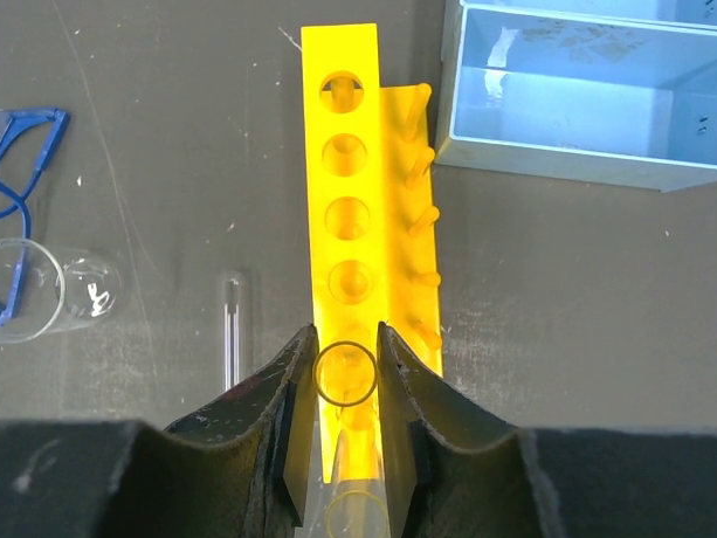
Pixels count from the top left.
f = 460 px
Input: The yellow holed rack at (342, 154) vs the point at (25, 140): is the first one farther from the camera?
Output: No.
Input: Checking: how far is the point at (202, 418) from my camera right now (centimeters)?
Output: Roughly 7.7 centimeters.
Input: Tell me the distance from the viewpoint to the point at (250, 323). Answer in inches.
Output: Roughly 12.5 inches.
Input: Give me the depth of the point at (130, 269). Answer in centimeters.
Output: Roughly 31.9 centimeters.
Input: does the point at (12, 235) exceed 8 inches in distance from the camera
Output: Yes.
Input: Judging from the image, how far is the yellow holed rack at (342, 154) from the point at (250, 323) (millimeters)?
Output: Roughly 143 millimeters.
